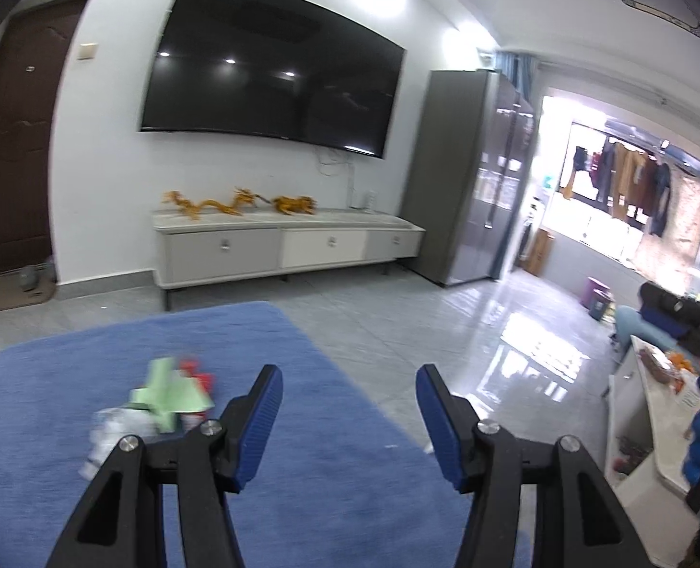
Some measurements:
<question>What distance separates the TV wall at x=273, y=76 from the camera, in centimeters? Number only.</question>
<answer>122.9</answer>
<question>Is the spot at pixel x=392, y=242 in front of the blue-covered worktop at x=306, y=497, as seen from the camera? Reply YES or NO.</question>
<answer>NO.</answer>
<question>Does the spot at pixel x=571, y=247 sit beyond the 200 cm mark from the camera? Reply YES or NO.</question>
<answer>YES.</answer>
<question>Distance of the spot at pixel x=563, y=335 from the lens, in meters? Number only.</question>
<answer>1.956</answer>
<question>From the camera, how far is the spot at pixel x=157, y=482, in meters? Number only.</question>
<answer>0.059</answer>
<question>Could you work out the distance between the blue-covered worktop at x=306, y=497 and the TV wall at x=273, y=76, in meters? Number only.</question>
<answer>1.686</answer>
